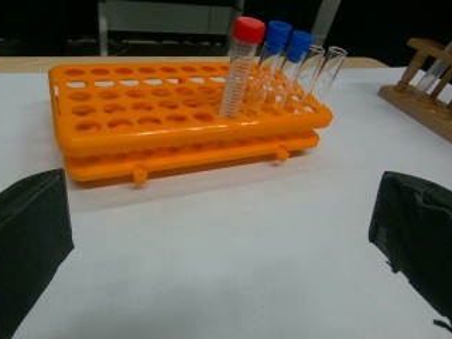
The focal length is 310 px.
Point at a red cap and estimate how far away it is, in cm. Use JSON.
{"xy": [249, 27], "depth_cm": 20.4}
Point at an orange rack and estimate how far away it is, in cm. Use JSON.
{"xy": [139, 125], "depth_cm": 23.1}
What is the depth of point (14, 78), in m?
0.351
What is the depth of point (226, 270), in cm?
20.2
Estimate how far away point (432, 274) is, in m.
0.069
